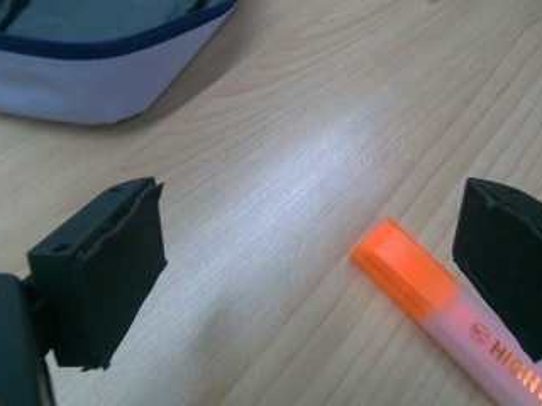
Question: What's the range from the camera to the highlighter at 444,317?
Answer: ~0.140 m

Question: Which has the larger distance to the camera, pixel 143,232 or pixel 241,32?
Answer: pixel 241,32

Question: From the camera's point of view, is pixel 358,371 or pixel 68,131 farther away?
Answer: pixel 68,131

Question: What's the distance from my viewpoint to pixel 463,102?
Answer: ~0.203 m

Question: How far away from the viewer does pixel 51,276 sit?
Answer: ~0.067 m

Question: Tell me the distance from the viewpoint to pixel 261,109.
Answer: ~0.195 m

